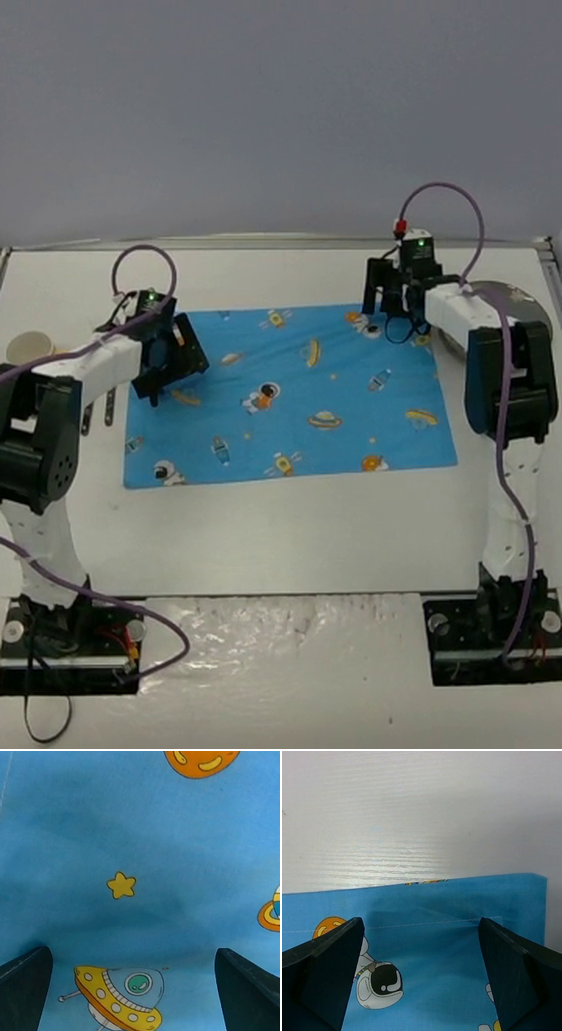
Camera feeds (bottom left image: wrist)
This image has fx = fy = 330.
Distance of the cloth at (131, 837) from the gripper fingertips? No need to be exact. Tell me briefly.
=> 5 centimeters in a straight line.
